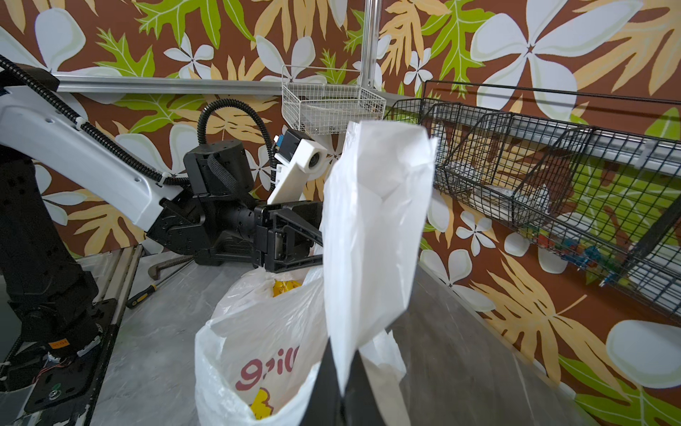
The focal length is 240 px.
Distance of the surface at (302, 203) relative to the surface at (134, 352)? No need to be exact. Spell it out.
Answer:
forty-five centimetres
Is it the surface at (134, 352) or the surface at (302, 203) that's closer to the camera?
Answer:
the surface at (302, 203)
Give me the direct distance from the surface at (532, 35) to the surface at (313, 392). No need to be exact. Spell it out.
Answer:
fifty-six centimetres
How much distance separates the camera from the surface at (302, 167)? No need to be exact. Spell it out.
Answer:
twenty-seven centimetres
I want to know how far the surface at (151, 14) is from the surface at (267, 285). No need to be exact. Spell it out.
Answer:
fifty-nine centimetres
Nearer to camera: the surface at (151, 14), or the surface at (313, 392)?
Answer:
the surface at (313, 392)
Give me the depth of the surface at (532, 35). No need to be exact. Spell it out.
Answer:
thirty-nine centimetres
